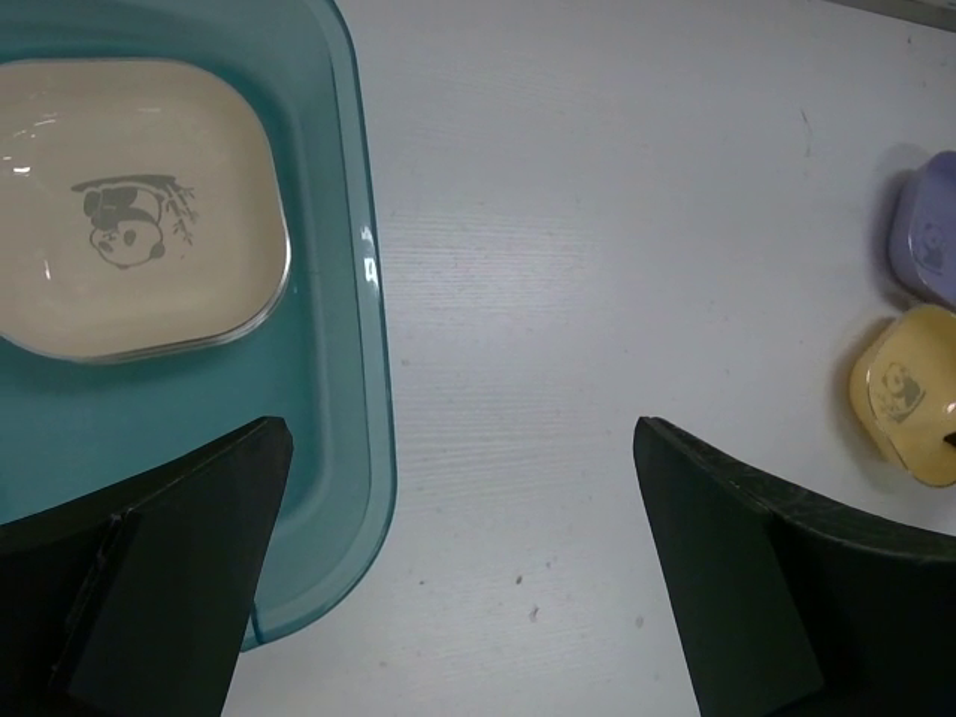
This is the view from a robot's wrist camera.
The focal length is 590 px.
**Does the cream plate at [144, 242] have to be shifted right or left in the frame to come in line with the gripper?**
Right

**So in this frame, is the gripper off to the left or the right of the teal bin at [84, 426]?**
Right

**Moving the gripper 4.6 inches ahead, are its fingertips carried past the cream plate at [144, 242]? Answer yes or no.**
No

